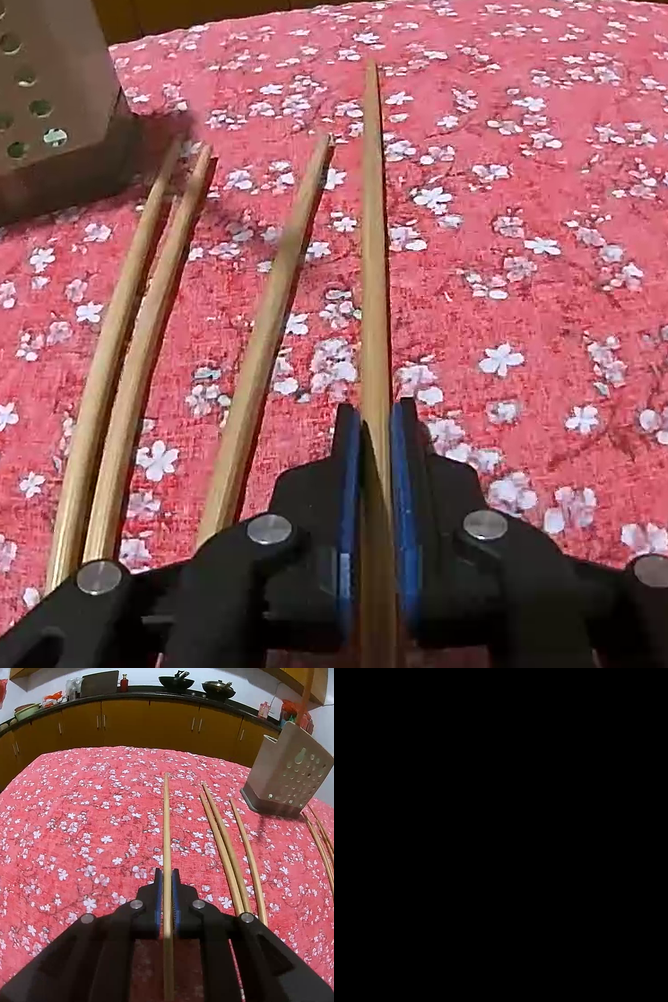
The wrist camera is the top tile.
<question>Is pixel [421, 570] out past 10 centimetres from the camera? True or false?</question>
<answer>false</answer>
<question>Q: distance between pixel [66, 238] and pixel [593, 253]?</question>
<answer>approximately 18.8 centimetres</answer>
<question>What's the spatial distance between pixel [644, 199] and pixel [421, 570]?</question>
<answer>approximately 15.7 centimetres</answer>
